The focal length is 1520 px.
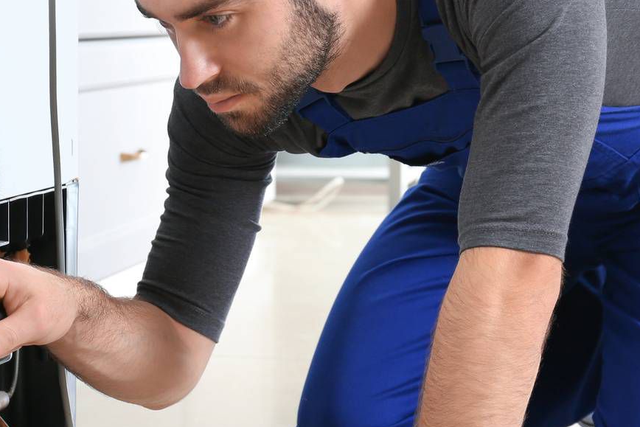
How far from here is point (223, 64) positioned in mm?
1222

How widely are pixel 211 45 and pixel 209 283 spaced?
33cm

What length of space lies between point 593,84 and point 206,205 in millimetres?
472

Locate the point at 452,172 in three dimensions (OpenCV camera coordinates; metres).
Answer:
(0.15, -0.05, 1.72)

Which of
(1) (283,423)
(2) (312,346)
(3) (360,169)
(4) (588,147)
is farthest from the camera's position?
(3) (360,169)

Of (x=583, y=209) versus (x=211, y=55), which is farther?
(x=583, y=209)

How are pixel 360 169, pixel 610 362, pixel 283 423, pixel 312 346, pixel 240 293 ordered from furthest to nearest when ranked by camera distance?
pixel 360 169 → pixel 240 293 → pixel 312 346 → pixel 283 423 → pixel 610 362

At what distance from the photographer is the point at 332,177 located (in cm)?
464

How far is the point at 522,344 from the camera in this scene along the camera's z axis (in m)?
1.12

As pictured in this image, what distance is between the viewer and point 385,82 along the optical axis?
1366 mm

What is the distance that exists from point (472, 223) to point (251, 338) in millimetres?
1386

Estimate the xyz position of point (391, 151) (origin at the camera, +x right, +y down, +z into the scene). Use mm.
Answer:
(69, -60, 1496)

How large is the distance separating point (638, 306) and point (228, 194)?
428 millimetres

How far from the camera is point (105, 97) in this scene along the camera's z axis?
2427mm

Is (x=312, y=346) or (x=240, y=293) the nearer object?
(x=312, y=346)

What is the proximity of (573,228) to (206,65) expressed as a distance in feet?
1.79

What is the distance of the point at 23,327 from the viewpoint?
125 cm

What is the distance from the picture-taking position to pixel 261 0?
1.20m

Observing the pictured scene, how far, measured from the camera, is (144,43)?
260 centimetres

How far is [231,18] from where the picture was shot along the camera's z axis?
1.20 meters

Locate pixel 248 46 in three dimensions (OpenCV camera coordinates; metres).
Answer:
(-0.06, -0.13, 1.21)

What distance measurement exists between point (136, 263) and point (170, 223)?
1181mm

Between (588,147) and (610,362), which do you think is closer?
(588,147)
